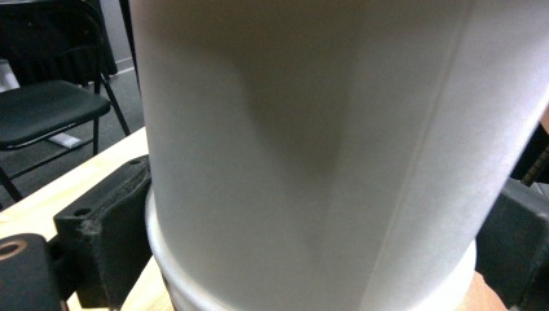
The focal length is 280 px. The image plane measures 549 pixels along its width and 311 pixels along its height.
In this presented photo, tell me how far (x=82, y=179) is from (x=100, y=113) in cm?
73.4

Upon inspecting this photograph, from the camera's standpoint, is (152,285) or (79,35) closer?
(152,285)

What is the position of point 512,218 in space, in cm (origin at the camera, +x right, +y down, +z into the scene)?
(5.7, 1.5, 6.7)

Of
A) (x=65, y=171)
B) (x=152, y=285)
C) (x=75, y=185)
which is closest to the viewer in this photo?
(x=152, y=285)

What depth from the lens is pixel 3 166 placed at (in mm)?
1371

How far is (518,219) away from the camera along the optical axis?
0.066m

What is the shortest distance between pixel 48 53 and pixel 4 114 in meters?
0.286

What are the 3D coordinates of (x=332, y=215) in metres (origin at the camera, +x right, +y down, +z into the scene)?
(0.009, 0.009, 0.044)

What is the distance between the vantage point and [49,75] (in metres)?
1.626

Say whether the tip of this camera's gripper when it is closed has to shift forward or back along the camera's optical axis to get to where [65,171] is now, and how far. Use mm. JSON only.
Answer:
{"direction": "forward", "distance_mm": 1256}

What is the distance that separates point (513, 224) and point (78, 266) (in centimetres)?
10.4

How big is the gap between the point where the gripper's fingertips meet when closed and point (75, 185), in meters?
0.434

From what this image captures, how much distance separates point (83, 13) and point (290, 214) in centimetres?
114.9

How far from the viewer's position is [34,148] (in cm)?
150.4

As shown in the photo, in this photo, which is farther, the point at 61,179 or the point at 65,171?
the point at 65,171

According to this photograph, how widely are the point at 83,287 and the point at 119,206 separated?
0.070ft

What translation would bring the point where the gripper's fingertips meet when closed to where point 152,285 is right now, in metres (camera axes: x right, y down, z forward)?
(-0.140, 0.131, 0.183)

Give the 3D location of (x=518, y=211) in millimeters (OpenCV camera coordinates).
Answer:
(58, 13, 66)

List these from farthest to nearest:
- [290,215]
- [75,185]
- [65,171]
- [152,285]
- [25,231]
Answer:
[65,171]
[75,185]
[25,231]
[152,285]
[290,215]

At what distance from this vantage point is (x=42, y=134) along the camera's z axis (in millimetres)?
904

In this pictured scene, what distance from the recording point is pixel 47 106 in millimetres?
1025

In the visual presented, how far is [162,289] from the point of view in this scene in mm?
294

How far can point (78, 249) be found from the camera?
6.4 centimetres

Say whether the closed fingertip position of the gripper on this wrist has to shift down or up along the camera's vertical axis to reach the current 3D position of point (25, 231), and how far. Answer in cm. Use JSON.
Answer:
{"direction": "down", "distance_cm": 8.6}

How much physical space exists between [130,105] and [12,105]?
0.994m

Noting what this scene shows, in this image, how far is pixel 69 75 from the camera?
5.719 feet

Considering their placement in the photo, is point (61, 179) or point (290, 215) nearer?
point (290, 215)
